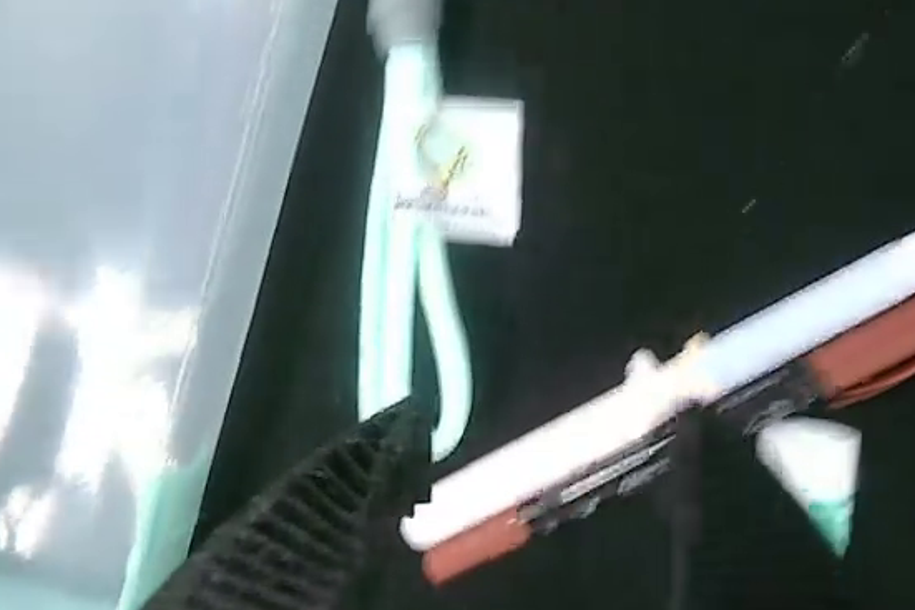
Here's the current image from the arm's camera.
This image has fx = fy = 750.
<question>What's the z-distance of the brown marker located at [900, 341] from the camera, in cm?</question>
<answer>16.9 centimetres</answer>
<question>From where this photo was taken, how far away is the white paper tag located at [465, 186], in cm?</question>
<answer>17.3 centimetres</answer>
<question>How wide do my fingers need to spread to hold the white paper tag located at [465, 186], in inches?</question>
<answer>0.9 inches</answer>
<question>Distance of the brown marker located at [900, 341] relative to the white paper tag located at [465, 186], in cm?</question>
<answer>10.4 centimetres</answer>
